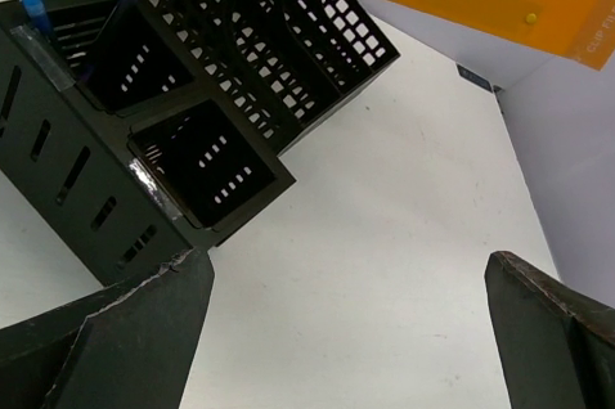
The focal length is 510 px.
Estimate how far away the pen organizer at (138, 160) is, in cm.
29.9
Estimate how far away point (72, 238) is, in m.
0.371
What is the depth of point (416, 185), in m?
0.714
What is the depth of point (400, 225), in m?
0.653
